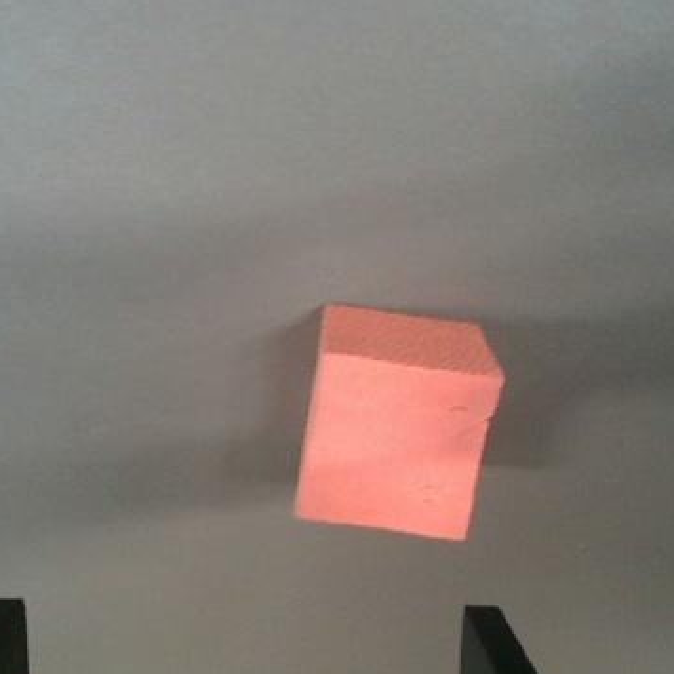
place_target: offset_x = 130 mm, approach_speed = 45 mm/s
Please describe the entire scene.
A single block of a pinkish-orange colour lies on a smooth grey surface, with soft shadows extending to either side of it. Two black tips, apparently belonging to the gripper, protrude into view along the bottom edge. The remainder of the surface appears empty.

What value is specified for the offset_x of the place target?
130 mm

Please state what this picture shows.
The picture shows a salmon-coloured block resting on a plain grey surface, with two dark gripper tips visible at the lower edge.

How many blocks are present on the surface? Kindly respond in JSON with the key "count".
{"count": 1}

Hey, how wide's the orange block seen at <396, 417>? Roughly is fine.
6 centimetres

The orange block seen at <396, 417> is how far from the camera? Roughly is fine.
24 centimetres

